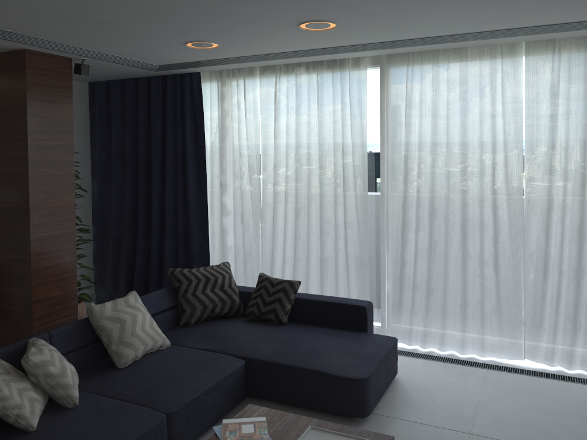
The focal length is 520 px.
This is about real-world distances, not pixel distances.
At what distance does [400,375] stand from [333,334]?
60 cm

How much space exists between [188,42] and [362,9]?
1476 mm

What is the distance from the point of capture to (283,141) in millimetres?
5083

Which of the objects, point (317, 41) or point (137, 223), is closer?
point (317, 41)

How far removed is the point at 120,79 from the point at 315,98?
91.6 inches

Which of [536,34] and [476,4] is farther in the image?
[536,34]

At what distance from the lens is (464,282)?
14.4 feet

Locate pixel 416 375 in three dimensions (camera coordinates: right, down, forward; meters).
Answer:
(0.94, 1.18, 4.12)

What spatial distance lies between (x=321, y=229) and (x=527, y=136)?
1946mm

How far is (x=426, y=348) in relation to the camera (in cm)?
463

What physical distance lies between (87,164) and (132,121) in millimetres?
791

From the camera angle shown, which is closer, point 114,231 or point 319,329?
point 319,329

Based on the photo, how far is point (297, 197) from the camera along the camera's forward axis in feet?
16.5

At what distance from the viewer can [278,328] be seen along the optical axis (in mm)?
4224

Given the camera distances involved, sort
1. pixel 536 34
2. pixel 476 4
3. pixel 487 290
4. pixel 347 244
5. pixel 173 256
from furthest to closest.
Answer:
pixel 173 256 → pixel 347 244 → pixel 487 290 → pixel 536 34 → pixel 476 4

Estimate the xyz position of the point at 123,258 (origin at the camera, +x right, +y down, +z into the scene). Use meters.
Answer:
(-1.91, 0.42, 5.97)

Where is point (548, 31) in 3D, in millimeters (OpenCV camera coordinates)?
(1801, -1329, 3608)

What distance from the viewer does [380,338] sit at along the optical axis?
405 centimetres

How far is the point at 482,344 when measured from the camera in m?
4.41

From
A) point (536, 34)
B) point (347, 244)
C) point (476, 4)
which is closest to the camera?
point (476, 4)

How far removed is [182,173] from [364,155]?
6.57ft

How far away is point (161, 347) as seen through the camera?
12.5ft

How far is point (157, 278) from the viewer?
581 cm
